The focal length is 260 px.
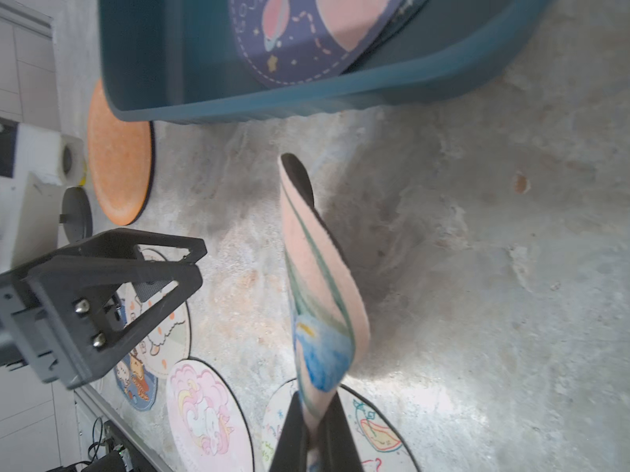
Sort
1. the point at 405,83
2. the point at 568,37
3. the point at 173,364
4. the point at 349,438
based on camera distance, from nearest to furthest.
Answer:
the point at 349,438 < the point at 405,83 < the point at 568,37 < the point at 173,364

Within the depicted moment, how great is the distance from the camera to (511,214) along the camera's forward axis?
0.494 feet

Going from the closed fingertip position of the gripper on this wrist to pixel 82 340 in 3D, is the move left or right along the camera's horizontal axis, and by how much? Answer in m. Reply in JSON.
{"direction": "left", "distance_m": 0.144}

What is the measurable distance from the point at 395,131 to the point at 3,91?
0.804 metres

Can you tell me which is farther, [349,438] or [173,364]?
[173,364]

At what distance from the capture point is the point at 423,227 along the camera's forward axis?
17.7cm

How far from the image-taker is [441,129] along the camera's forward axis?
0.553 feet

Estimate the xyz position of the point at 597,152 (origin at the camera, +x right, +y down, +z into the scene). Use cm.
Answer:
(13.8, -3.8, 13.1)

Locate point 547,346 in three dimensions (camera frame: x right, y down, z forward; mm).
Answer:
(129, 57, 144)

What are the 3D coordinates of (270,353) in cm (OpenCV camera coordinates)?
(-4.5, 11.2, 26.5)

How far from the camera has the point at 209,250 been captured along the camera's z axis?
310 millimetres

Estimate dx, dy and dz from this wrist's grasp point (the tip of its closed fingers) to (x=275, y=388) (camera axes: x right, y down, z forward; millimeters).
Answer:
(-41, 91, 171)

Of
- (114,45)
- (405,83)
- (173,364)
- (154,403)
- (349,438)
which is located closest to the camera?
(349,438)

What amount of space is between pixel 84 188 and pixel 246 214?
1.503 feet

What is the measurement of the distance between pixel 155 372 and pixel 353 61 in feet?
1.537

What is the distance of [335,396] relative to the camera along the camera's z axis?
0.085 metres

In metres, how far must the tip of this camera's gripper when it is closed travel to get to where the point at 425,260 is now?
0.118

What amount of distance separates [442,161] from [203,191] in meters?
0.252

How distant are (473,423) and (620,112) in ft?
0.580

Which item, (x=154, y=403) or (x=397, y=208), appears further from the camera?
(x=154, y=403)

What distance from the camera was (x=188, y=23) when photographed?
0.953 ft

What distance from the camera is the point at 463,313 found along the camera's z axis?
167 millimetres

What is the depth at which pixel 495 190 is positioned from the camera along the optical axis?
154 millimetres

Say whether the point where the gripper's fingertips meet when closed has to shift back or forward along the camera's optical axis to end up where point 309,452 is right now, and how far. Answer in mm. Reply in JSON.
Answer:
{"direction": "back", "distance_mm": 23}

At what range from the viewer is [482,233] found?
0.521 ft

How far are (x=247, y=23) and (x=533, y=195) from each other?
0.246 m
